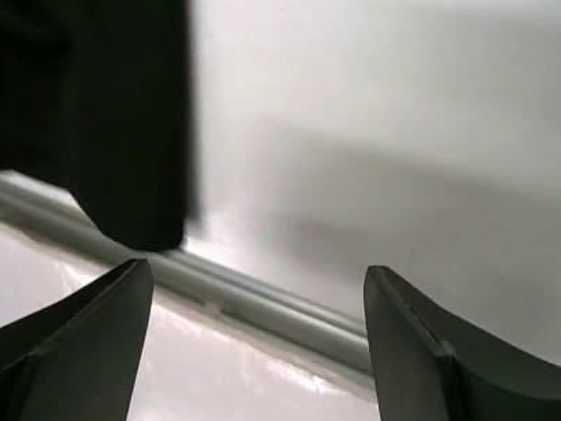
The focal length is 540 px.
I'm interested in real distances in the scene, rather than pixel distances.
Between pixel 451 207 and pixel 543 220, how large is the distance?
0.026 metres

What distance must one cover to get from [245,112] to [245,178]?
2.7cm

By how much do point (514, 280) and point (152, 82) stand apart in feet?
0.442

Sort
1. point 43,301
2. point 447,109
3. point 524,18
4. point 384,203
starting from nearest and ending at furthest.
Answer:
point 524,18 → point 447,109 → point 384,203 → point 43,301

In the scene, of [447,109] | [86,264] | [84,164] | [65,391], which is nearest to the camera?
[65,391]

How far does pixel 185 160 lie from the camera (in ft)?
0.678

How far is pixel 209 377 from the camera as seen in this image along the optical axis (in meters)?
0.281

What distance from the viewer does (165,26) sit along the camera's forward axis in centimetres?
17.3

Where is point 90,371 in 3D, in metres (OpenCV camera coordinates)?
(-0.036, 0.031, 0.103)

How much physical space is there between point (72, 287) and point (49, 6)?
162mm

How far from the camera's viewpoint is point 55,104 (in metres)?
0.221

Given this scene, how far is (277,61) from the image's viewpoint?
166 millimetres

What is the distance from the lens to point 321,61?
15.9cm

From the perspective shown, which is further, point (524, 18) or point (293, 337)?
point (293, 337)

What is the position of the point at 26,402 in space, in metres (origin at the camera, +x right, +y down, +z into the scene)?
(-0.036, 0.028, 0.077)

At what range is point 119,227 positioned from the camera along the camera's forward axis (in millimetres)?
213

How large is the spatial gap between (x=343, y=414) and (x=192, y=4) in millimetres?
179

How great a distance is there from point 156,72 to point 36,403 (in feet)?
0.421

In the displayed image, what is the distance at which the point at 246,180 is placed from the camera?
0.654 feet

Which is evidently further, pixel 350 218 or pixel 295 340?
pixel 295 340

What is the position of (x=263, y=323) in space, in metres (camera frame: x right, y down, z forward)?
(-0.008, 0.051, 0.243)

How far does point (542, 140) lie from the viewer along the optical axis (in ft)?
0.459

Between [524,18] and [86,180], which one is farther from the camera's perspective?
[86,180]
